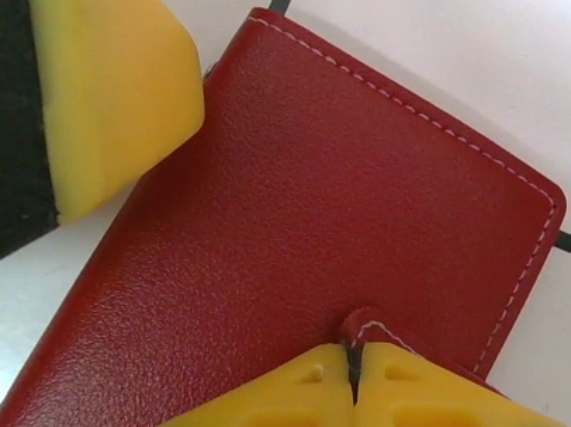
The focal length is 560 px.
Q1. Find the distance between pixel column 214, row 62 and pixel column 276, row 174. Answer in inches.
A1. 1.3 inches

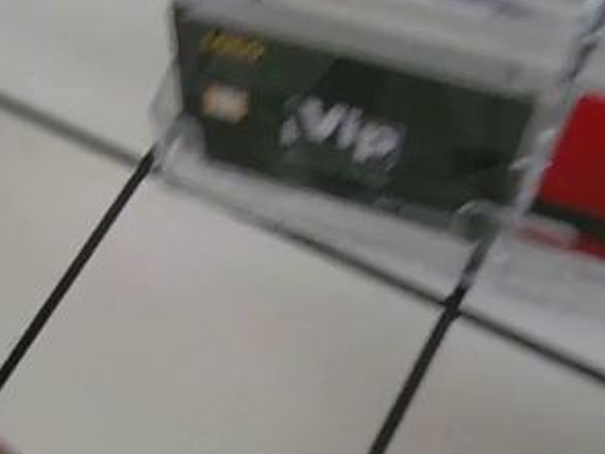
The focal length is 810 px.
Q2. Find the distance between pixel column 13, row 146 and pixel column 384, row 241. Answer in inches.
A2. 4.7 inches

